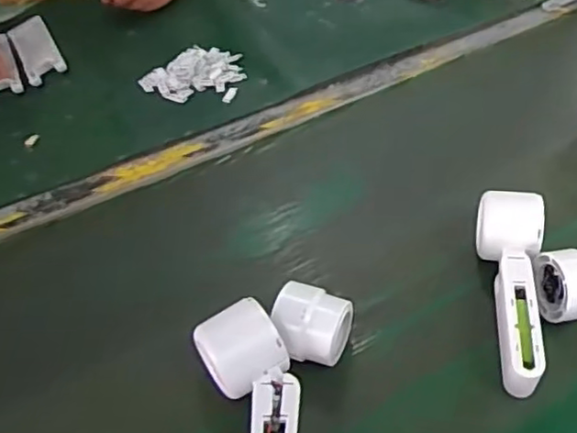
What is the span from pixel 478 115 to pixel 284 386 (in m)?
0.374

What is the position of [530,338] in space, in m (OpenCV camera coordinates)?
(0.171, 0.086, 0.428)

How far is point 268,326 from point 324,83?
0.341 metres

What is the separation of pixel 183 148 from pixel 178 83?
8.7 centimetres

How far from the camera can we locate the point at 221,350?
1.447 ft

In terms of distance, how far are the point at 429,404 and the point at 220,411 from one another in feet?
0.491

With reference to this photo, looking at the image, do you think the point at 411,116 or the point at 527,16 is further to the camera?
the point at 527,16

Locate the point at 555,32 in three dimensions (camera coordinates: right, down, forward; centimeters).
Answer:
(31.5, -21.7, 71.4)

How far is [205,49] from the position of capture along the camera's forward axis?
71.6 cm

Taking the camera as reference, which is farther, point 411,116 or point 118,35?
point 118,35

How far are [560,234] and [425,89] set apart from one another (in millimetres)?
232

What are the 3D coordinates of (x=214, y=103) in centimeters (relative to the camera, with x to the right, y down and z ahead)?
(-7.4, -11.7, 66.9)

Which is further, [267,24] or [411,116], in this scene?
[267,24]

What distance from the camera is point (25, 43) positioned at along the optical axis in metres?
0.747

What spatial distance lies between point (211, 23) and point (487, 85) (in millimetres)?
325

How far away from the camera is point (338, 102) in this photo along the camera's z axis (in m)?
0.669

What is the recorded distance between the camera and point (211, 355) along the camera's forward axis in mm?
446

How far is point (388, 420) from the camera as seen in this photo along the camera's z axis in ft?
1.462

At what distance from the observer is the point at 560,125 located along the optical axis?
0.631 metres

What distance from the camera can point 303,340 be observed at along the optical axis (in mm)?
446

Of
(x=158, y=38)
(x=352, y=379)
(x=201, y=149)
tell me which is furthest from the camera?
(x=158, y=38)

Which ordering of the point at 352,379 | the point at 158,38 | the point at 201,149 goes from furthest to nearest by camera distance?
1. the point at 158,38
2. the point at 201,149
3. the point at 352,379

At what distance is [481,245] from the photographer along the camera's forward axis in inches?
19.70
